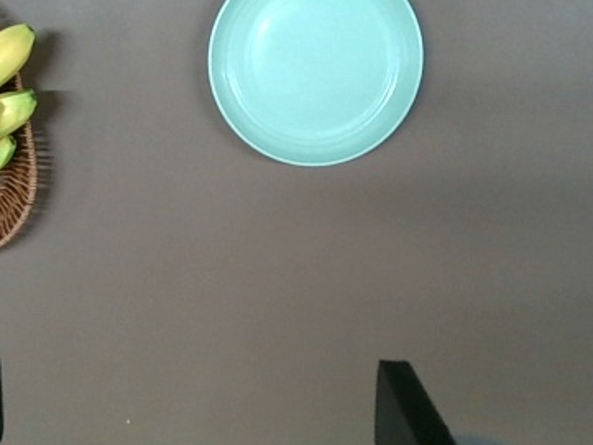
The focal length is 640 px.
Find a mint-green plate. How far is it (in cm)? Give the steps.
Position in the image: (314, 59)
Edge pixels: (209, 58), (422, 58)
Size in pixels = 422 - 209 = 213 px
Real size ≈ 19.8 cm
Depth = focal length · real size / size in pixels = 640 · 19.8 / 213 = 59.5 cm
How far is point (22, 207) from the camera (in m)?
0.64
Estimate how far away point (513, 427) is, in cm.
68.7
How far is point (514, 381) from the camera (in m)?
0.68
